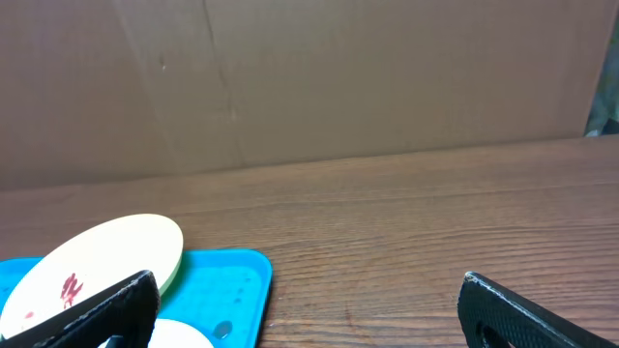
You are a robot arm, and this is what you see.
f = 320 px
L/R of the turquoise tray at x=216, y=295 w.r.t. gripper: left
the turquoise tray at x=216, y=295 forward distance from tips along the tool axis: 0.182m
